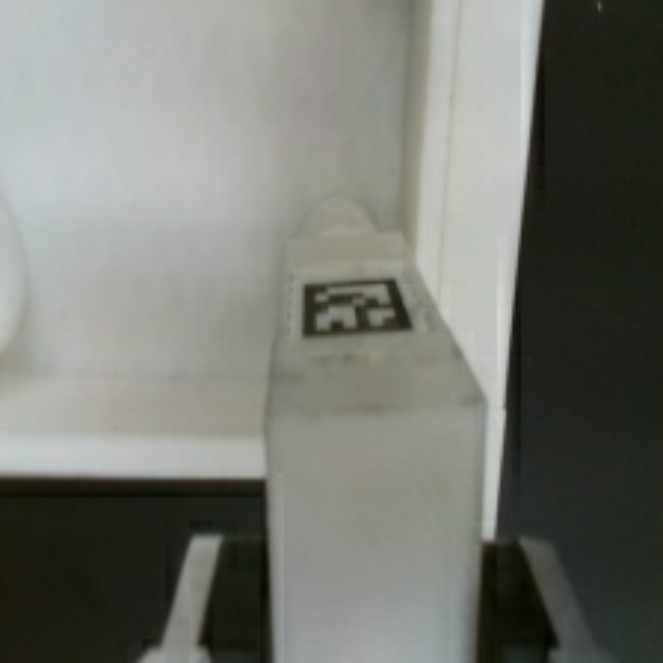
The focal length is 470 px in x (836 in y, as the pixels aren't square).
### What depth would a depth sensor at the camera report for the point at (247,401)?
14.7 cm or so.

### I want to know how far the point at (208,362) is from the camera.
15.4 cm or so.

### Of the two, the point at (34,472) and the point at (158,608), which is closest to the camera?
I'd say the point at (34,472).

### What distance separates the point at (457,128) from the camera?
12.0 cm from the camera.

